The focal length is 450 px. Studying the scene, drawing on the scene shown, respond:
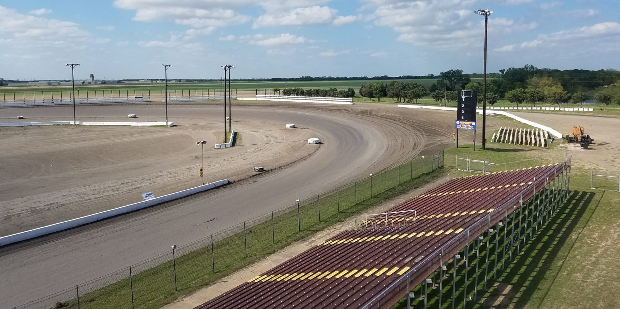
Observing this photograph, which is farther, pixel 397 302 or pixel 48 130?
pixel 48 130

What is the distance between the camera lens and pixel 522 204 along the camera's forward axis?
69.5 feet

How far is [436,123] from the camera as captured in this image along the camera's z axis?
6444 centimetres

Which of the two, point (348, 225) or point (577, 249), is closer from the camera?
point (577, 249)

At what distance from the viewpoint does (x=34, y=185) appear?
35.0m

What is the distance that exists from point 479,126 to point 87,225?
162 feet

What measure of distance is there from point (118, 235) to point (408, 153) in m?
29.5

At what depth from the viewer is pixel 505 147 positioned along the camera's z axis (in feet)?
154

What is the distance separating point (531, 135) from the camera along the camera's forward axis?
48.8 metres

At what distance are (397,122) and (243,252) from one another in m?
47.8

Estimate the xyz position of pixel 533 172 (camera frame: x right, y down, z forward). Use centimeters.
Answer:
(1356, 110, 2758)

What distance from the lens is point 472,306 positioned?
1540 cm

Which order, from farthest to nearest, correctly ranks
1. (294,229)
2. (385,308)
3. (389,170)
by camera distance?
1. (389,170)
2. (294,229)
3. (385,308)

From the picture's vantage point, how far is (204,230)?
25.5 m

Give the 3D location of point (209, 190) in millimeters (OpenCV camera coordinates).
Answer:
(-7387, 2632, 33406)

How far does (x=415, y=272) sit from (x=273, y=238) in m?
11.3

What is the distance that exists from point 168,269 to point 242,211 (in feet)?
27.4

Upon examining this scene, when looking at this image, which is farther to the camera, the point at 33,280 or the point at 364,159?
the point at 364,159

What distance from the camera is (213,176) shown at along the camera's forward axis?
123 feet

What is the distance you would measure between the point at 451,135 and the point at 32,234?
4582cm

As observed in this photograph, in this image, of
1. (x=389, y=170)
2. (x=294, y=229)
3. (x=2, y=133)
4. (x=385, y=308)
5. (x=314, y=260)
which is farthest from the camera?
(x=2, y=133)

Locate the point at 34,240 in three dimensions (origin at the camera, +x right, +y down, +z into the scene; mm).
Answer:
(-14682, 4576, 24234)

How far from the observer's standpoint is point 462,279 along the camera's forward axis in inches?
693
